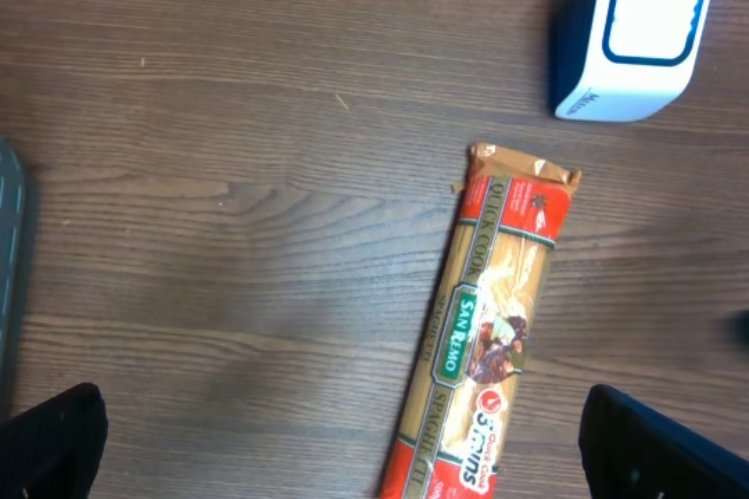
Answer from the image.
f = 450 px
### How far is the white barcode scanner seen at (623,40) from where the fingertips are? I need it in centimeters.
The fingertips are 38.8 cm from the white barcode scanner seen at (623,40).

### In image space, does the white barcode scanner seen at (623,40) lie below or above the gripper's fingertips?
In the image, the white barcode scanner seen at (623,40) is above the gripper's fingertips.

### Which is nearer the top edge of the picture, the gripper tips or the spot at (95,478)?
The gripper tips are closer to the top edge than the spot at (95,478).

